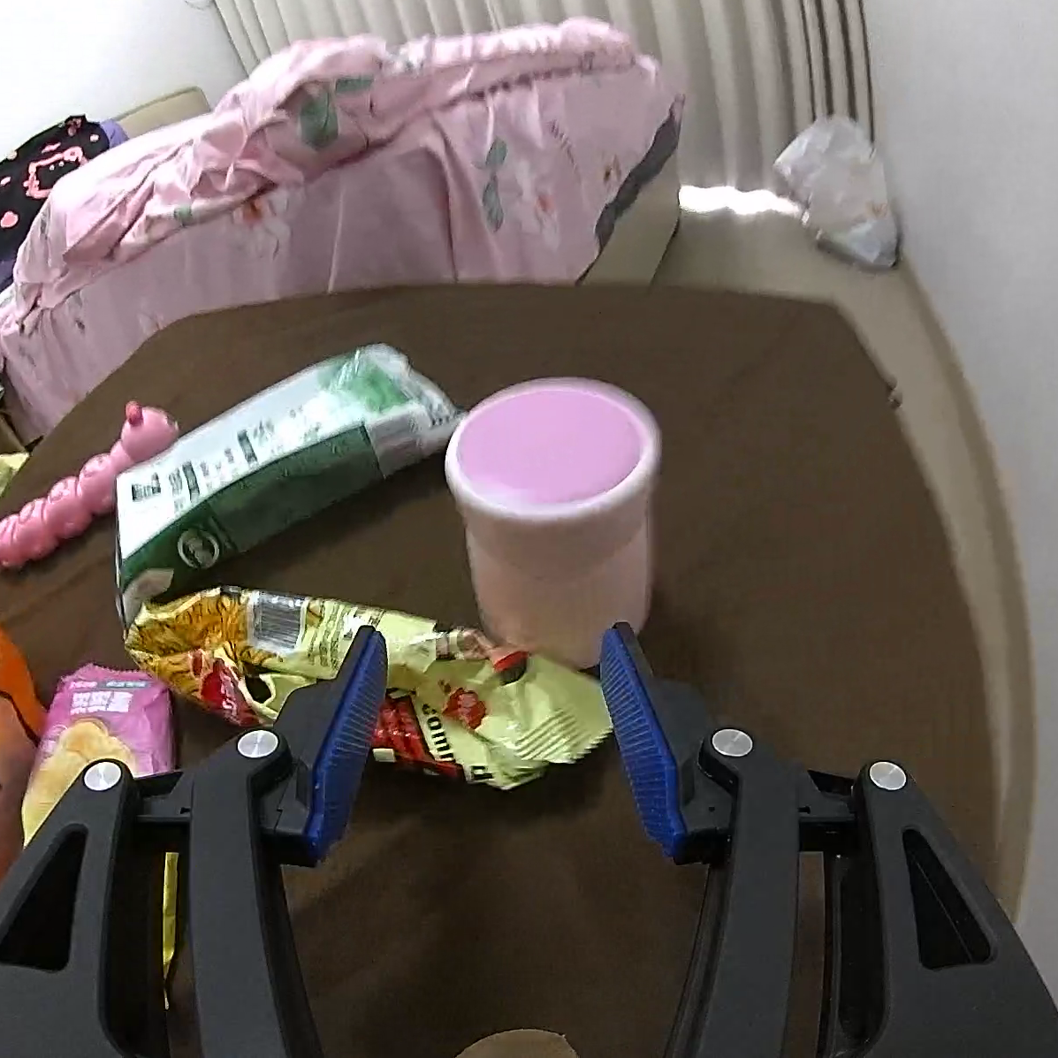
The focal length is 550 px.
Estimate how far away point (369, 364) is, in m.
0.232
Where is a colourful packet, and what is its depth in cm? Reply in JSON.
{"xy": [470, 709], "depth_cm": 12.9}
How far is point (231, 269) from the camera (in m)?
0.506
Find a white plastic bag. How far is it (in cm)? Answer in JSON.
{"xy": [833, 170], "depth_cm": 109.4}
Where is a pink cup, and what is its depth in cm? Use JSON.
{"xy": [553, 465], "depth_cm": 12.1}
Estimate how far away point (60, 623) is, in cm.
19.1
